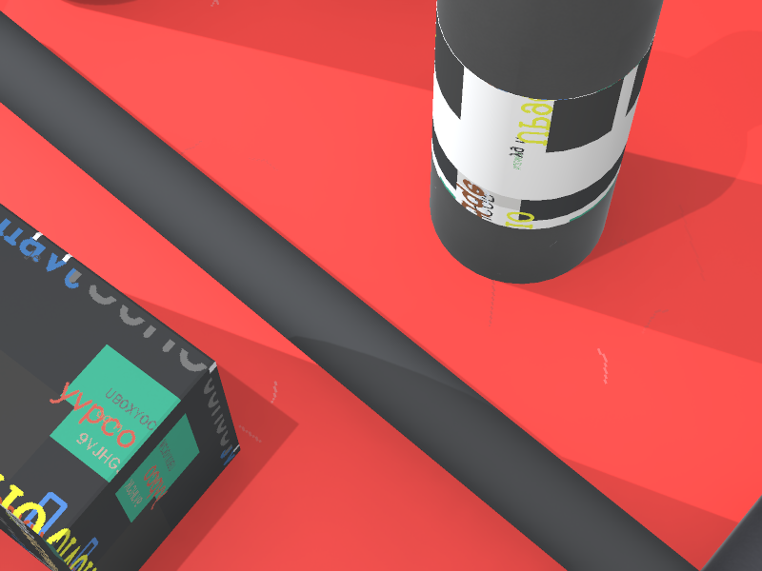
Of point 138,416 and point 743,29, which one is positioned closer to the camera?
point 138,416

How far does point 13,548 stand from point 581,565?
0.568ft

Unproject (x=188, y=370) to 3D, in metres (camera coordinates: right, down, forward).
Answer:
(-0.052, 0.023, 0.420)

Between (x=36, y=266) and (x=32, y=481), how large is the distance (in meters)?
0.063

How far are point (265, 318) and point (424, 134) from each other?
0.304ft

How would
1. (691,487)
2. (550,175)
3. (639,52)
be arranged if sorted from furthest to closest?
(691,487)
(550,175)
(639,52)

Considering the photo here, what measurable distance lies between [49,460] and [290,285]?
0.107m

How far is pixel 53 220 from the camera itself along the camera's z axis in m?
0.525

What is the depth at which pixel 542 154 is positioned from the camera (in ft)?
1.428

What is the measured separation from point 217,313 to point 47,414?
0.105m

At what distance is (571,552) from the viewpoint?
0.454 m

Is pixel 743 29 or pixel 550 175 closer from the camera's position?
pixel 550 175

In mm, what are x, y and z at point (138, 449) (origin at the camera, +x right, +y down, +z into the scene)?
(-64, 44, 412)

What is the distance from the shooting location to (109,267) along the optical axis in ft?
1.698

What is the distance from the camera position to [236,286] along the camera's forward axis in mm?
494

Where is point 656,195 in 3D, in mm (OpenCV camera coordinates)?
(94, -31, 527)

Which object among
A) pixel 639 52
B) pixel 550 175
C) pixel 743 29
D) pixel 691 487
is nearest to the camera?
pixel 639 52

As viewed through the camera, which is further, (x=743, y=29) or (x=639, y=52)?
(x=743, y=29)

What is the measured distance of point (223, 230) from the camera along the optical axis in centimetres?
49.4

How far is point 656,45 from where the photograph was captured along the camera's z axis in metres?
0.552

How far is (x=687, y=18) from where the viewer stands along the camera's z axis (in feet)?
1.827

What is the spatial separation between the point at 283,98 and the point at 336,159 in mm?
31

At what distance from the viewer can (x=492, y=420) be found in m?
0.468
